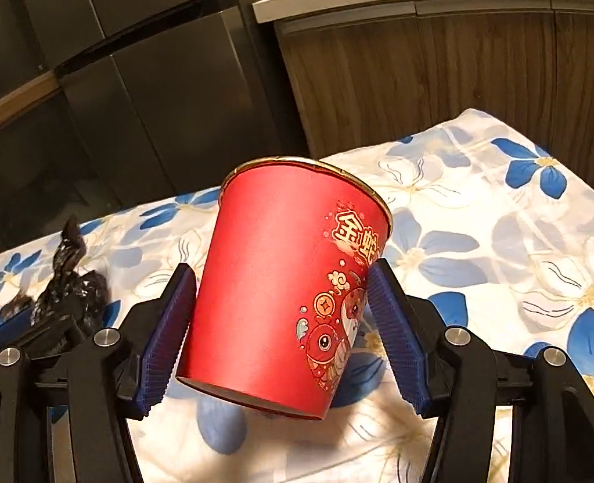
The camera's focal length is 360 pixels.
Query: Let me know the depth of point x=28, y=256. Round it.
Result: approximately 35 centimeters
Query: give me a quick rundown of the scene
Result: A two-jaw gripper is around a red paper cup with Chinese characters and colorful festive artwork, tilted above a table. The table has a white cloth with blue flowers, and there's some crumpled black plastic-looking material on the left. Dark panels and wood-grain cabinet fronts are in the background.
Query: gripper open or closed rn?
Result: It's partly open, with the jaws on either side of a cup.
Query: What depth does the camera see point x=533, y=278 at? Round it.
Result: approximately 19 centimeters
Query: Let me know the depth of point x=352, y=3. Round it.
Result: approximately 57 centimeters
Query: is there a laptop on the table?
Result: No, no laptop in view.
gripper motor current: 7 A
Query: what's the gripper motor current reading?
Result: 7 A
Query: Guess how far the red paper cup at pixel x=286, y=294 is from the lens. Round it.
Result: approximately 10 centimeters
